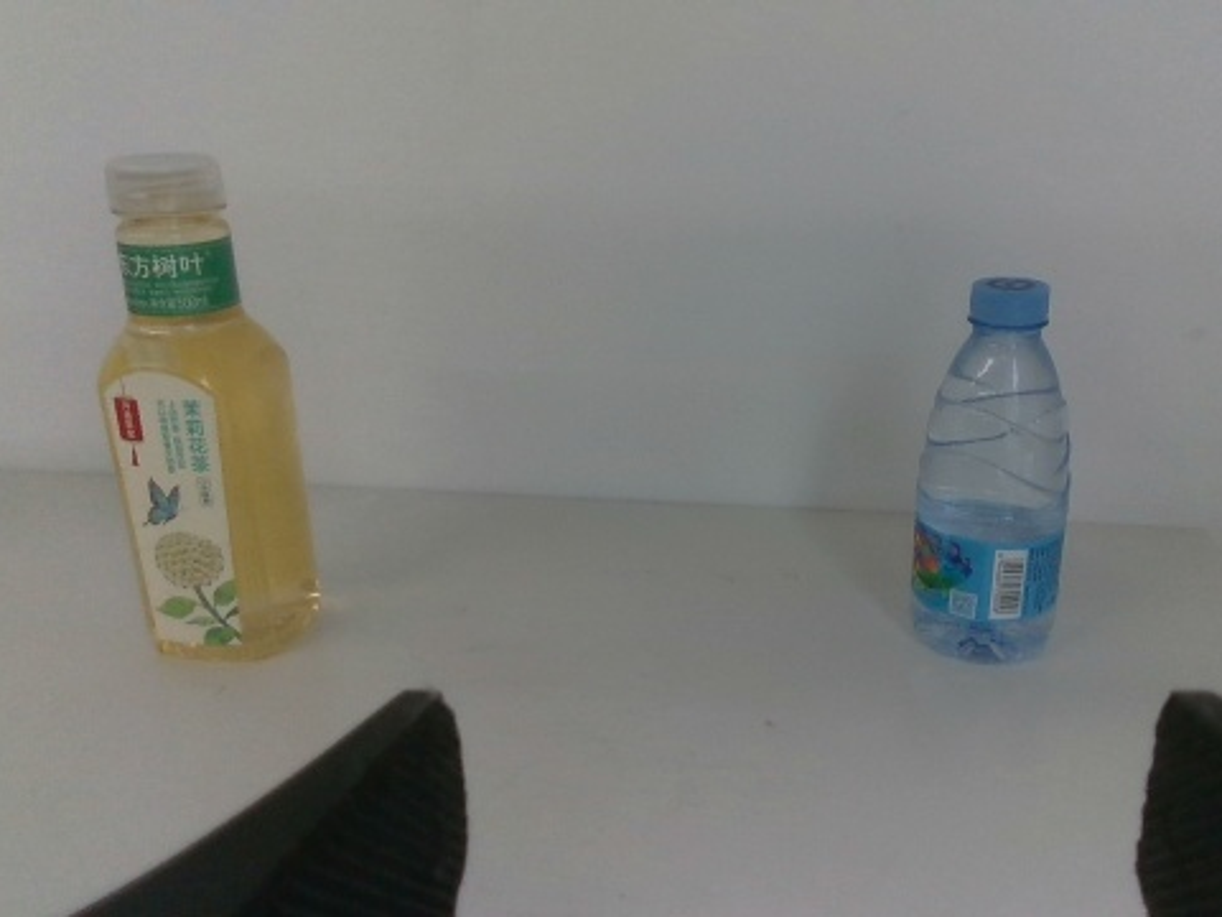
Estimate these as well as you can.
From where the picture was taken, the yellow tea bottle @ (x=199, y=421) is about 45 centimetres away.
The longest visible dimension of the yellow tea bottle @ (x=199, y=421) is 20 centimetres.
